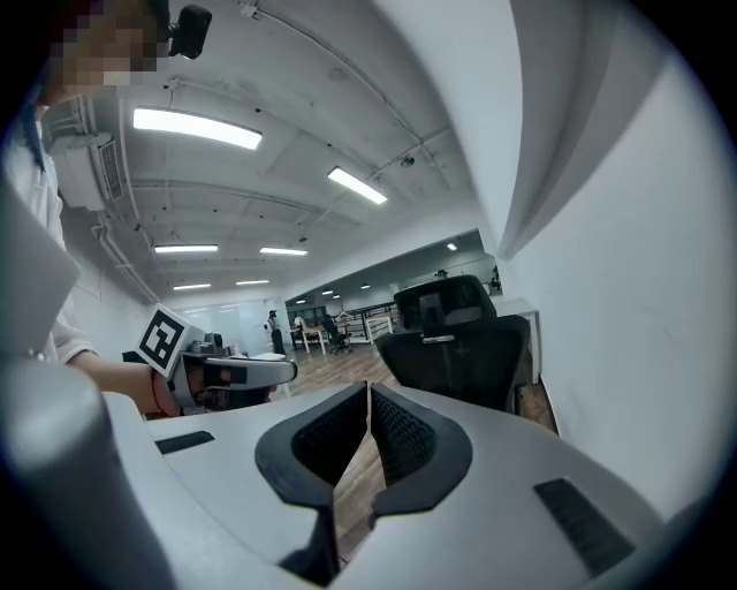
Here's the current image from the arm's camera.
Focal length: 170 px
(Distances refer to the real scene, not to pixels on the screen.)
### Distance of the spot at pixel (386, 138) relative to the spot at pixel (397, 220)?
approximately 2.28 m

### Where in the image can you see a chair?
(458, 340)

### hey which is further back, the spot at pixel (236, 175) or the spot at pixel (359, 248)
the spot at pixel (359, 248)

